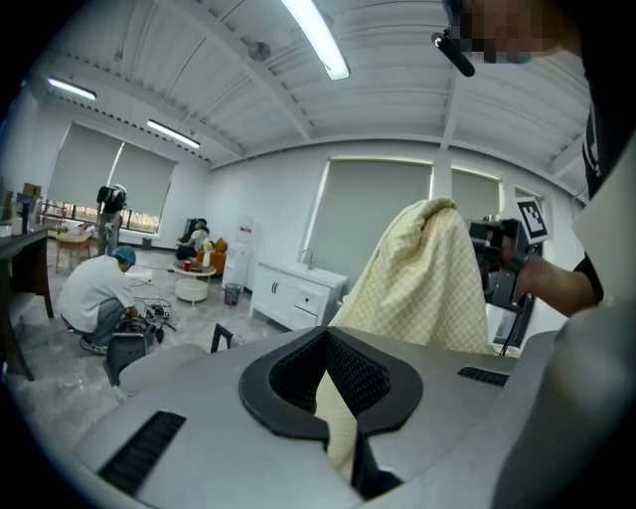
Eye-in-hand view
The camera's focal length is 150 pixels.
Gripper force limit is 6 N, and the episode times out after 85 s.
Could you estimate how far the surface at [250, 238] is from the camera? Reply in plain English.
Estimated at 2.47 m.
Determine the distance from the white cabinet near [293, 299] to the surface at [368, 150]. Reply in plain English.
Looks like 2.26 m.
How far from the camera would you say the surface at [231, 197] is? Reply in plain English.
Roughly 3.05 m.
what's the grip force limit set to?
6 N
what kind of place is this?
It's a bright indoor room with white walls, a grey floor and window blinds pulled down.
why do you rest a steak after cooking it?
Resting lets the juices settle back into the meat so less runs out when you cut it.
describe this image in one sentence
A fisheye wrist view shows a black and grey gripper near a pale yellow checkered cloth held up beside a person with a handheld device, with other people further back in a bright white room.
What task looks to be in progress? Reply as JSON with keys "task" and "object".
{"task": "handling a piece of fabric with grippers", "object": "pale yellow checkered cloth"}
